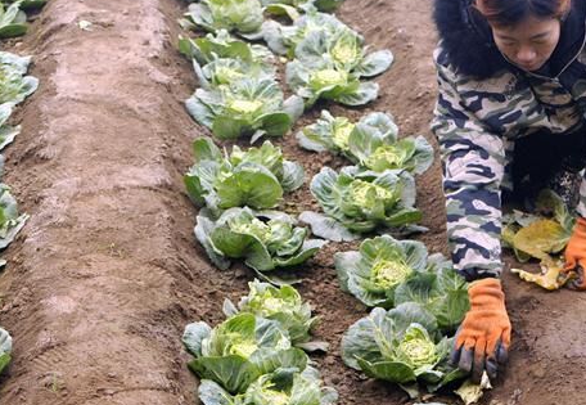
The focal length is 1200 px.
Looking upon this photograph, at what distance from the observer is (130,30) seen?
6497mm

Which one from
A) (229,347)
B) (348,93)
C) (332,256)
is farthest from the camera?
(348,93)

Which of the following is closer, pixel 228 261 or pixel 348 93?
pixel 228 261

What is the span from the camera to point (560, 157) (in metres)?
5.05

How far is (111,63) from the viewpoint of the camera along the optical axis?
6142mm

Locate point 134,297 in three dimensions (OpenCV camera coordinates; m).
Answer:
(-0.60, 0.36, 4.56)

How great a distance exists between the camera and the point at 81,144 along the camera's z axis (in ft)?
18.0

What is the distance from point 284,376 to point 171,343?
1.51ft

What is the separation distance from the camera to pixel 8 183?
5465 mm

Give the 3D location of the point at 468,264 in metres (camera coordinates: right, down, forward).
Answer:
(0.64, 0.23, 4.40)

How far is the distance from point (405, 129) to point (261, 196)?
109 centimetres

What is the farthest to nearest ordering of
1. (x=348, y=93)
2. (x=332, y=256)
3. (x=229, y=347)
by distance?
(x=348, y=93) > (x=332, y=256) > (x=229, y=347)

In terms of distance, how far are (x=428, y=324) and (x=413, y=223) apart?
2.75 ft

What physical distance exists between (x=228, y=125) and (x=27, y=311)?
170 cm

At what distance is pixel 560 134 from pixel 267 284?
4.38ft

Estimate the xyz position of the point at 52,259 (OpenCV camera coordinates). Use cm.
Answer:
(-96, 23, 478)

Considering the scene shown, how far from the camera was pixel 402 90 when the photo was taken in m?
6.36

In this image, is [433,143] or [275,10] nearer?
[433,143]

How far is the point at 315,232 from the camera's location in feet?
17.3

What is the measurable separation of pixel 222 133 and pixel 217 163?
555mm

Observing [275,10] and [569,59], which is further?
[275,10]

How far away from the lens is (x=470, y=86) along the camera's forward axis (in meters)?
4.53

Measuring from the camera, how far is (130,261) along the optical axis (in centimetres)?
477
